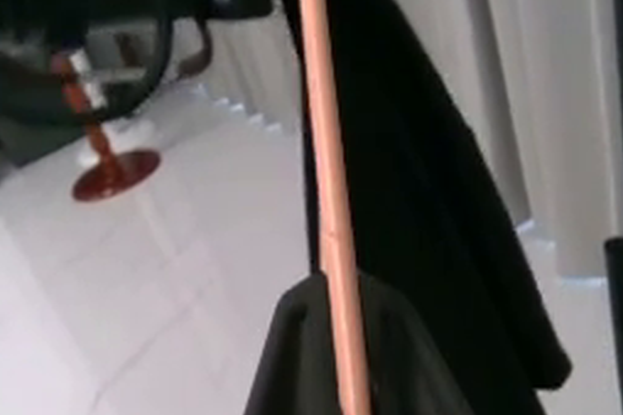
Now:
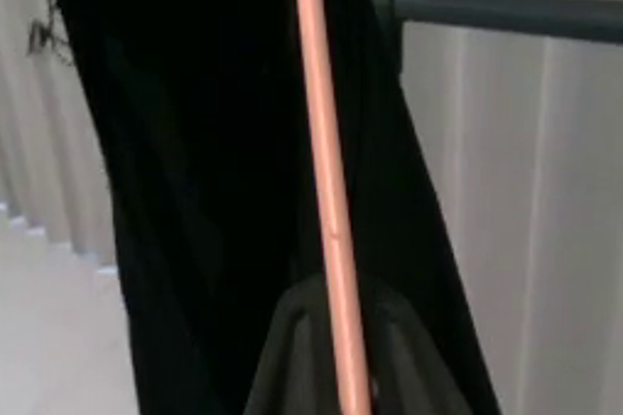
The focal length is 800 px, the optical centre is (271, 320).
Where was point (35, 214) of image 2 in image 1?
[270, 111]
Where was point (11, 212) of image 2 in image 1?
[249, 111]
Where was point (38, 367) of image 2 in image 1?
[294, 254]
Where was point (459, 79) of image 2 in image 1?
out of view
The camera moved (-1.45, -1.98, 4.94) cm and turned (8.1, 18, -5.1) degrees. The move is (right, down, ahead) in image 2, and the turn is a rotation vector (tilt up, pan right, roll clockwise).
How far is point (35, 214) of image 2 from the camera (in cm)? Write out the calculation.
Same point in image 1: (270, 111)
Lens distortion: small
With the camera's turn undone = (270, 111) rotated by (-8.1, -18, 5.1) degrees = (28, 211)
Disparity in x = 28 - 35 = -7 px, too small to triangulate
Depth by eye ≈ 299.2 cm
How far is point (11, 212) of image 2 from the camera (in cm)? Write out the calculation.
Same point in image 1: (249, 111)
Lens distortion: small
With the camera's turn undone = (249, 111) rotated by (-8.1, -18, 5.1) degrees = (6, 208)
Disparity in x = 6 - 11 = -5 px, too small to triangulate
Depth by eye ≈ 314.5 cm
